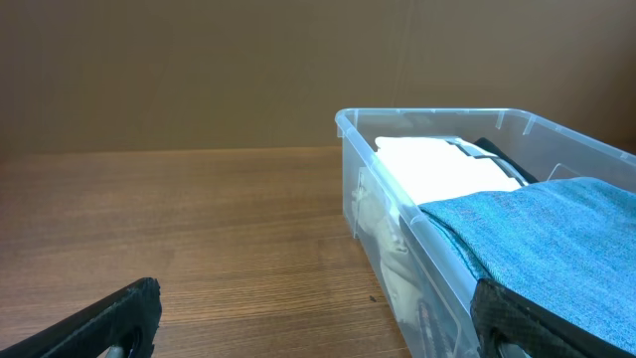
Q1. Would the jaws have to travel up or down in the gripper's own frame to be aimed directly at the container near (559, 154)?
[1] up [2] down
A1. 2

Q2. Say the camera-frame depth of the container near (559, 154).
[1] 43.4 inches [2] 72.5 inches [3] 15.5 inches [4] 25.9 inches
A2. 3

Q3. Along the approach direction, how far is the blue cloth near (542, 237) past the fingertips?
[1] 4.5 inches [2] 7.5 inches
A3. 1

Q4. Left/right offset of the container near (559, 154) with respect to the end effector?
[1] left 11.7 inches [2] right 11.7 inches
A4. 2

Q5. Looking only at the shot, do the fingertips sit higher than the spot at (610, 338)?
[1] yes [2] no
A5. 1

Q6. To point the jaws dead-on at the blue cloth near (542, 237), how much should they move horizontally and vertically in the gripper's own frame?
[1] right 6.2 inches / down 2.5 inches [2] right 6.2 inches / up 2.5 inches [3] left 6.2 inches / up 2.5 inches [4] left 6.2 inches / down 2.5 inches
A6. 1

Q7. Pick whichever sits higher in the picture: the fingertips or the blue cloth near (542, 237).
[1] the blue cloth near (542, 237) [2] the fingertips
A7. 1

